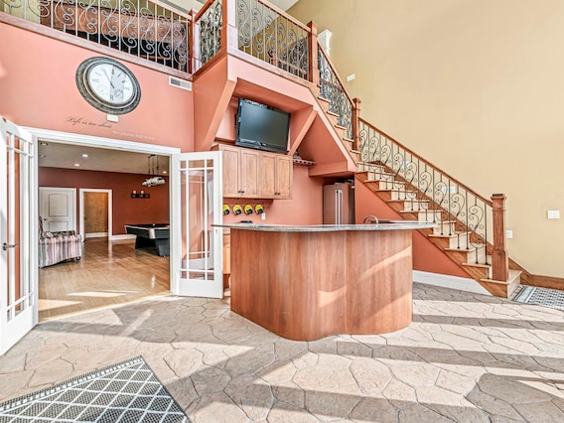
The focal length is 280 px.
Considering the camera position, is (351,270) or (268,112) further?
(268,112)

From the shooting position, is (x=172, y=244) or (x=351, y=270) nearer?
(x=351, y=270)

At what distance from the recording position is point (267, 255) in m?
2.95

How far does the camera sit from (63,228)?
10.5 metres

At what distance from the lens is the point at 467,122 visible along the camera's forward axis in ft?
17.1

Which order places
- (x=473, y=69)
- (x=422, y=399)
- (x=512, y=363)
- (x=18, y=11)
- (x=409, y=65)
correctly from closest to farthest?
(x=422, y=399)
(x=512, y=363)
(x=18, y=11)
(x=473, y=69)
(x=409, y=65)

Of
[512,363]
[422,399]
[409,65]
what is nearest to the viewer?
[422,399]

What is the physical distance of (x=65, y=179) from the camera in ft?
34.6

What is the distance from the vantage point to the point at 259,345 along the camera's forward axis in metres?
2.62

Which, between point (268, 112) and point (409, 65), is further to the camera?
point (409, 65)

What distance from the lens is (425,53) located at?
580 centimetres

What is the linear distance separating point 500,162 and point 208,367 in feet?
18.0

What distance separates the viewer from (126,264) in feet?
21.5

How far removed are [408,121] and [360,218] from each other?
2.40 metres

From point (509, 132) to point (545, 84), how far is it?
0.79m

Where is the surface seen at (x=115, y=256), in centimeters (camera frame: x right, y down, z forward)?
(-447, 121, 767)

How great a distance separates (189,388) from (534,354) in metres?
2.81

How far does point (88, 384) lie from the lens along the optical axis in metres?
2.06

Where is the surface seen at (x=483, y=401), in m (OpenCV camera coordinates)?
(1.29, 1.22, 1.80)

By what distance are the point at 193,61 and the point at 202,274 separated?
3.46m

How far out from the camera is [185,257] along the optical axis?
4419mm

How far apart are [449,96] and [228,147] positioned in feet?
14.2

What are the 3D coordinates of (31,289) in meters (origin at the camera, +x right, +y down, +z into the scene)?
(-2.74, 0.85, 3.13)
